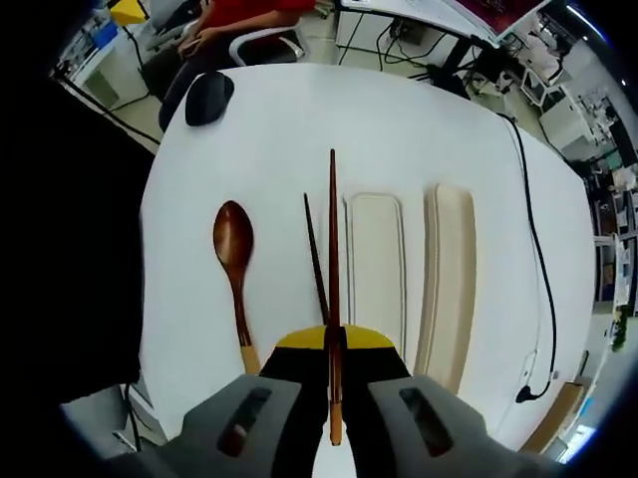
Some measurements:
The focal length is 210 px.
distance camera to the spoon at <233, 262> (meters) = 0.170
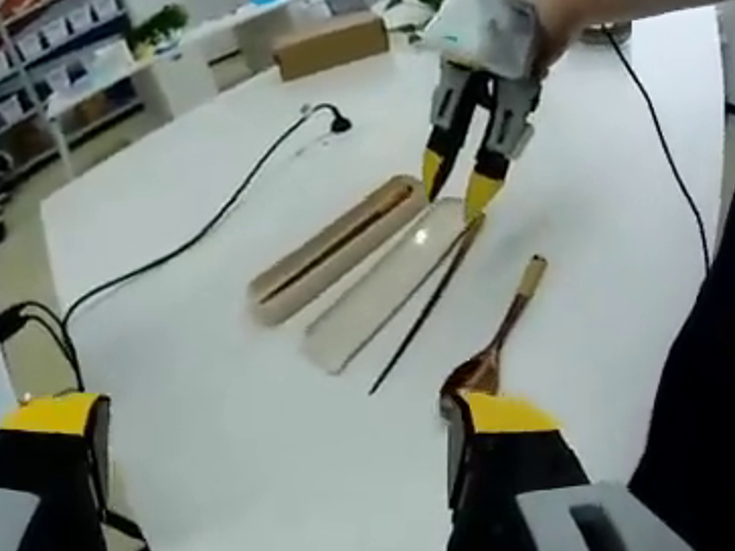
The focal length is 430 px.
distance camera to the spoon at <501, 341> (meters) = 0.336
